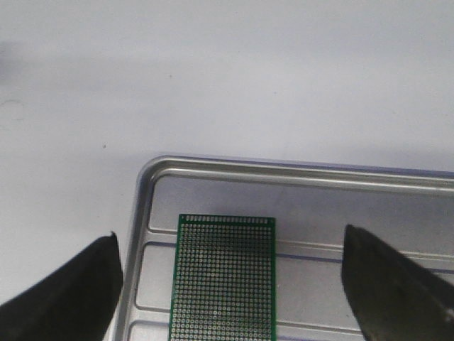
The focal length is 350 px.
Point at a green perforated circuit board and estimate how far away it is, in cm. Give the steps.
Location: (224, 273)
Opposite edges: (174, 277), (274, 277)
Apparent span = 274 − 174 = 100 px
Physical span ≈ 5.9 cm
Distance = focal length × physical span ÷ apparent span = 350 × 5.9 ÷ 100 = 20.6 cm
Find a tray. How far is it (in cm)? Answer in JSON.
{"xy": [404, 206], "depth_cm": 21.5}
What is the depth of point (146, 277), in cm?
20.9
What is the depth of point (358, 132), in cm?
23.6
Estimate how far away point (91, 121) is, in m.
0.25
